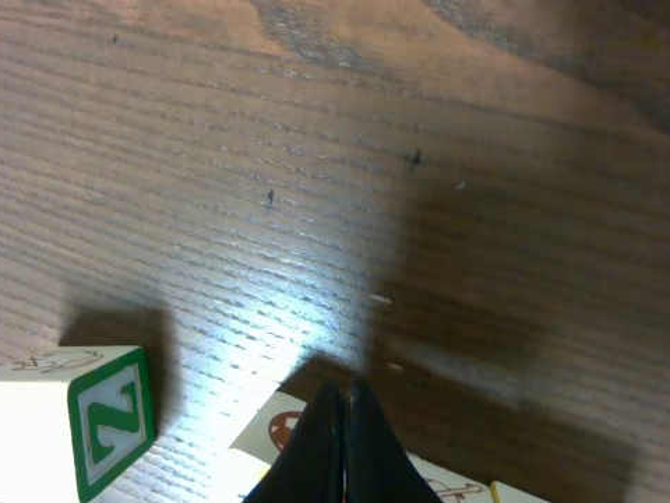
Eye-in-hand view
How far does the camera sit from the surface at column 571, row 238 (mm)? 105 mm.
How far into the scene is the surface at column 540, row 45, counting from the camera (mm)? 103 mm.
How far off is the surface at column 438, row 389 from whoever took this picture (mm)? 114 mm.
Could you estimate how far the surface at column 528, row 326 is from the camera (mm)? 109 mm.
how far away is the surface at column 381, row 250 from the camera in this shot
Use mm. 114 mm.
Taking 200 mm as the threshold, is the surface at column 616, row 373 beyond it from the camera? No.
I'd like the distance from the camera to the surface at column 656, row 305. Use mm. 103 mm.
Taking depth into account, what's the distance between the surface at column 616, row 373 and the surface at column 438, row 389 (mm)? 41 mm.
